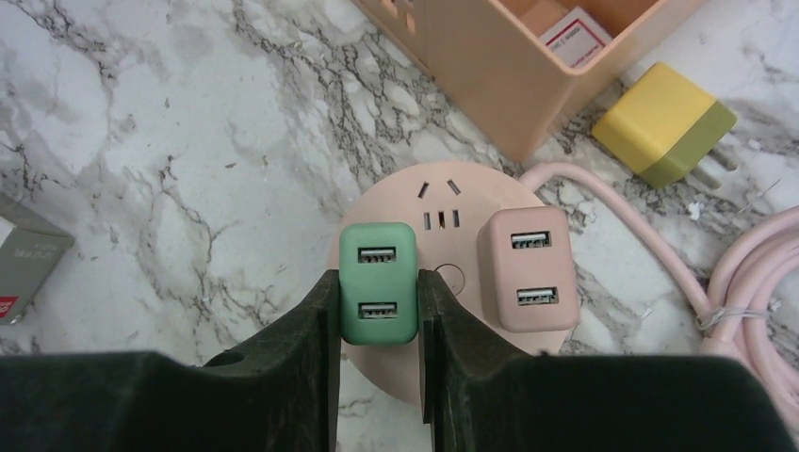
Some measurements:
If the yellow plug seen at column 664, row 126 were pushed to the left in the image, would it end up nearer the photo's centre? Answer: Yes
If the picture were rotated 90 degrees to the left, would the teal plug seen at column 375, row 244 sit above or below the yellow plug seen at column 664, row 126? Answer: Below
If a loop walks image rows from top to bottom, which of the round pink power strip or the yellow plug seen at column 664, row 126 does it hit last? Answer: The round pink power strip
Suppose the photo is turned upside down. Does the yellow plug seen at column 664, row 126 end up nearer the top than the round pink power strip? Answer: No
